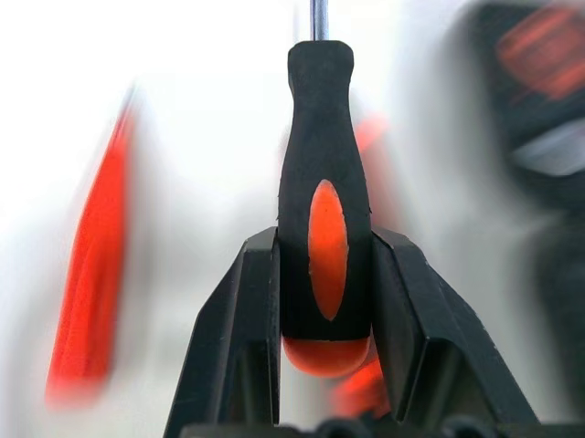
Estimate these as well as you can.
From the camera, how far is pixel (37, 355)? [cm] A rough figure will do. 13
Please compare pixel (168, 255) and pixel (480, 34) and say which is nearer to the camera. pixel (168, 255)
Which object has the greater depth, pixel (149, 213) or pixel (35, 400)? pixel (149, 213)
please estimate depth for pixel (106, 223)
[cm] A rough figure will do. 15
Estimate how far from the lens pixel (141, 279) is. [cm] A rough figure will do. 15
